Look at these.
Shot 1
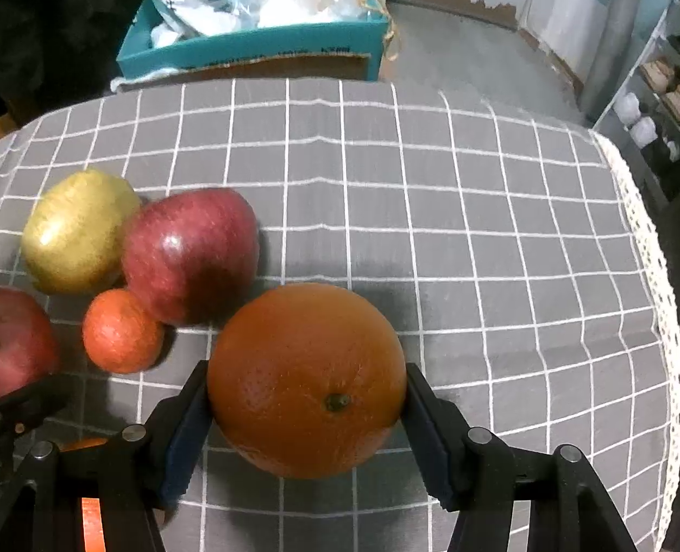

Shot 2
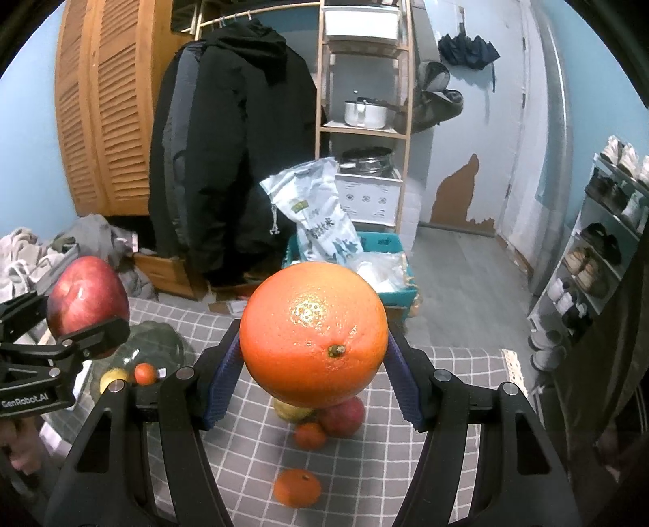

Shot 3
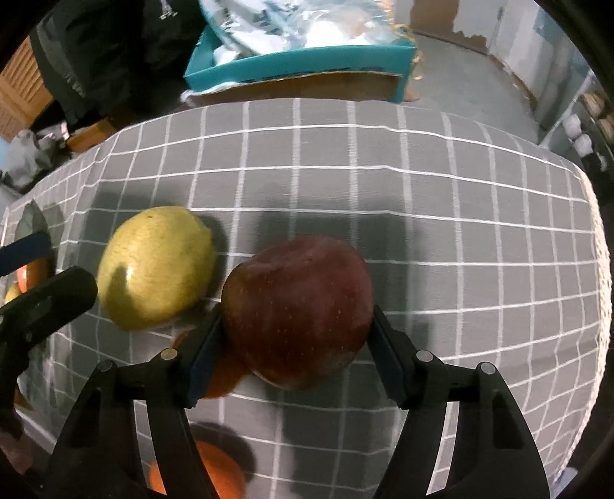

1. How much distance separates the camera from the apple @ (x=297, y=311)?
3.0 in
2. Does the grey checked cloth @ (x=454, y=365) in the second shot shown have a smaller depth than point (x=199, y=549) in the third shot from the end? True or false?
False
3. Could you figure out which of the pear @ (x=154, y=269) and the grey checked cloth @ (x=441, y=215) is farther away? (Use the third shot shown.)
The grey checked cloth
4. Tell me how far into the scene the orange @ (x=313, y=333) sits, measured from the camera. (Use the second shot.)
3.3 in
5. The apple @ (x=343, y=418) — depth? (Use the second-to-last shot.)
11.7 in
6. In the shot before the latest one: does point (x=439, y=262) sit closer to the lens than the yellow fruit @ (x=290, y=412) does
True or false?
False
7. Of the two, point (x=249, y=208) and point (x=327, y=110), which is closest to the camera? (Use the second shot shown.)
Point (x=249, y=208)
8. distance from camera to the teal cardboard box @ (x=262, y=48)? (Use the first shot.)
13.2 in
